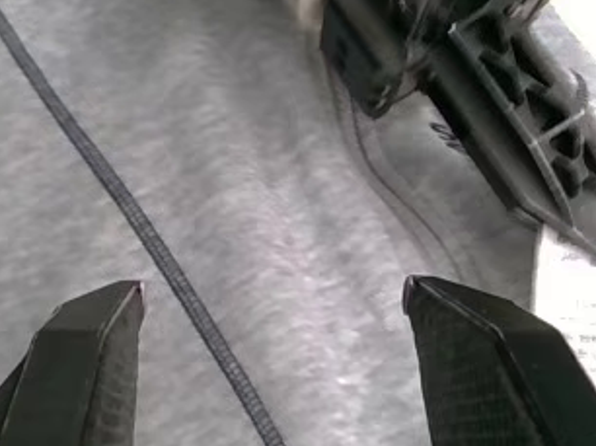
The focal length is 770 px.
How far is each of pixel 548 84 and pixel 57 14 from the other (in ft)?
0.600

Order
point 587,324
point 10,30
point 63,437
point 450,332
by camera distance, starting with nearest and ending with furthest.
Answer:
point 63,437, point 450,332, point 587,324, point 10,30

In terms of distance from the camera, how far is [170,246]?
242mm

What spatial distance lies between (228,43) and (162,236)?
0.082 metres

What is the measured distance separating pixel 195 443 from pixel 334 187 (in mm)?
92

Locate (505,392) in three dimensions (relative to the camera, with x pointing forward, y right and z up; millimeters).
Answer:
(75, 20, -16)

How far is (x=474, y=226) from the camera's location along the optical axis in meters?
0.252

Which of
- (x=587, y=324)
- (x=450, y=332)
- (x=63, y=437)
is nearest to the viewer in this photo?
(x=63, y=437)

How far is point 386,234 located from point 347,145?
37 mm

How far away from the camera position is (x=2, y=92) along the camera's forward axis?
10.81 inches

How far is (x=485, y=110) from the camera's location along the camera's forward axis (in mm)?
213

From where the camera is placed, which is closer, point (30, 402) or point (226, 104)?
point (30, 402)

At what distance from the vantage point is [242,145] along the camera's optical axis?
0.849 ft

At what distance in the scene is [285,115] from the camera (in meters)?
0.266

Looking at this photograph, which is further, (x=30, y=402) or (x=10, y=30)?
(x=10, y=30)

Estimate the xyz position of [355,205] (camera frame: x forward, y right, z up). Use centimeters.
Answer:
(25.0, 1.8, 0.6)

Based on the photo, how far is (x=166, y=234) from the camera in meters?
0.243

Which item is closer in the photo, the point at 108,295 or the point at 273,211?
the point at 108,295

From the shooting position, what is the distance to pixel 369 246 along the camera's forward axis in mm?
243

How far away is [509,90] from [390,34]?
0.035m

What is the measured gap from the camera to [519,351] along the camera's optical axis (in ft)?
0.254

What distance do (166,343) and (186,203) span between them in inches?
1.85

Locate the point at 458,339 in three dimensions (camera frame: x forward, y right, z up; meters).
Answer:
(0.089, 0.018, -0.013)
